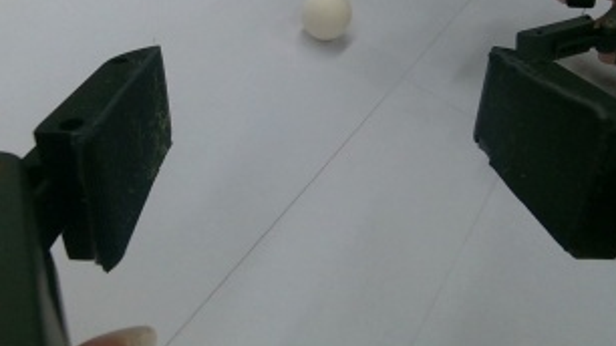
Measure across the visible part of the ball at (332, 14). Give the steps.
Actual span ≈ 3.7 cm
Edges: (302, 14), (351, 14)
Span in the image = 351 - 302 = 49 px
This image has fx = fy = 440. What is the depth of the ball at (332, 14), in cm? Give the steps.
Distance = focal length · actual span / span in the image = 440 · 3.7 / 49 = 33.2 cm
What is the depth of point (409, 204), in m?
0.26
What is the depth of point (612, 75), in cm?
36.6
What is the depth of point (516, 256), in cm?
24.9
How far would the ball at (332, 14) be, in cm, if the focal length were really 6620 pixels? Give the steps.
Distance = focal length · actual span / span in the image = 6620 · 3.7 / 49 = 499.9 cm
